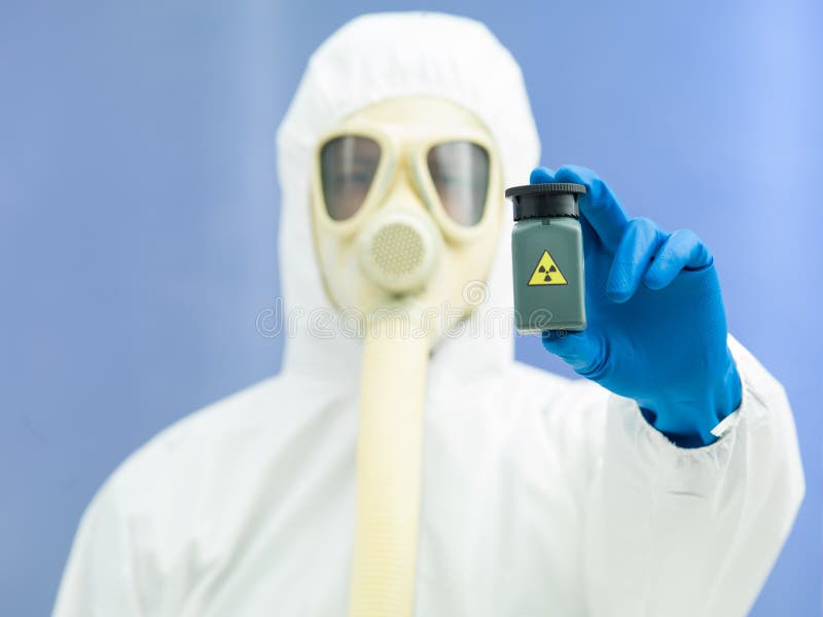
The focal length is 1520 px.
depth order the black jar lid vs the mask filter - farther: mask filter
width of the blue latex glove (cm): 11.7
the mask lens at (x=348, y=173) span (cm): 7.5
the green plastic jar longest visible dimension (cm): 9.1
